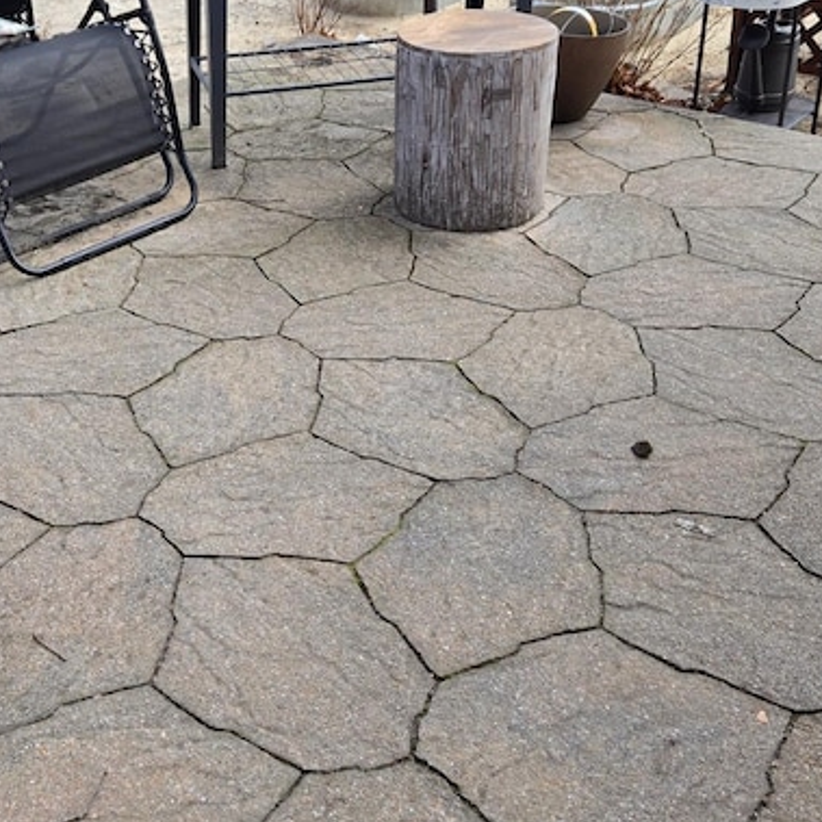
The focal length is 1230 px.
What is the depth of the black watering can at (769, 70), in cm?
439.1
